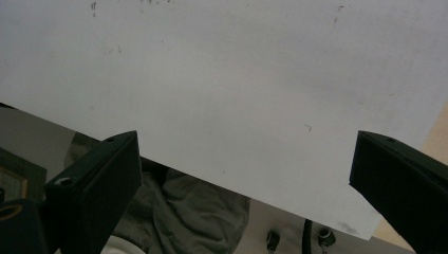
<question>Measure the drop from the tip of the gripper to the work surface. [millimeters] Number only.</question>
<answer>143</answer>
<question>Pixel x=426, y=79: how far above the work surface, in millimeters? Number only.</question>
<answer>0</answer>
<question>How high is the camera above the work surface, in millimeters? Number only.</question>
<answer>250</answer>
